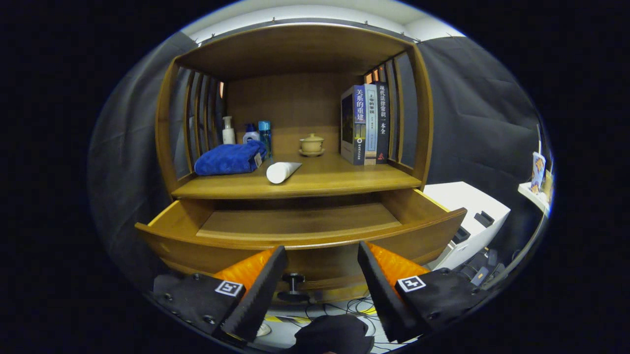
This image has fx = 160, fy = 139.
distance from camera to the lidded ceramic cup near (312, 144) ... 51.4 cm
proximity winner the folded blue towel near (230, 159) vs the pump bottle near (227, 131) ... the folded blue towel
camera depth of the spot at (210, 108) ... 40.1 cm
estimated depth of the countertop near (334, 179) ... 32.7 cm
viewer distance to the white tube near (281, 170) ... 29.2 cm
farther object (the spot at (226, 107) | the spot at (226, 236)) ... the spot at (226, 107)
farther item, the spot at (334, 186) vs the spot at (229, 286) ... the spot at (334, 186)
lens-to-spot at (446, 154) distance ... 88.1 cm
